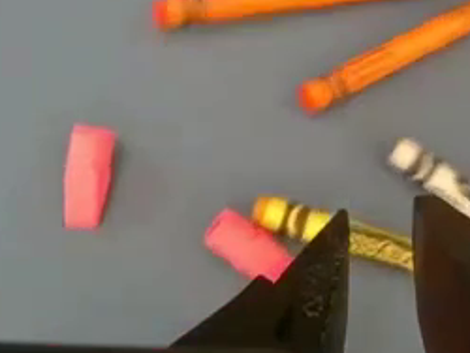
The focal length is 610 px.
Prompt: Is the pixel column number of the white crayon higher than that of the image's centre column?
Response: yes

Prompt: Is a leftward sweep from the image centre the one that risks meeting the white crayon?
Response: no

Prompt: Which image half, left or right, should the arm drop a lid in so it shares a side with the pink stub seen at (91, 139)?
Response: left

